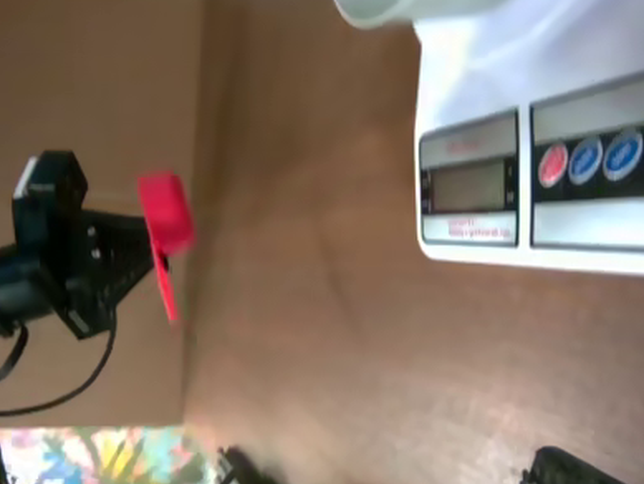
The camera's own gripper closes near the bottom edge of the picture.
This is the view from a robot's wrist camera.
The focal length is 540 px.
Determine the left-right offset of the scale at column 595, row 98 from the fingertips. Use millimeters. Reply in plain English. The lateral offset of the scale at column 595, row 98 from the gripper fingertips is 110mm right.
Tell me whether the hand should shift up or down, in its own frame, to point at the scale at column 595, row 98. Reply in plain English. To aim directly at the scale at column 595, row 98, the end effector must shift, in its own frame, up.
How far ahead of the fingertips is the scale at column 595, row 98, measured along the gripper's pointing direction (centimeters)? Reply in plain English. For the fingertips to be even with the scale at column 595, row 98, the arm must advance 11.9cm.
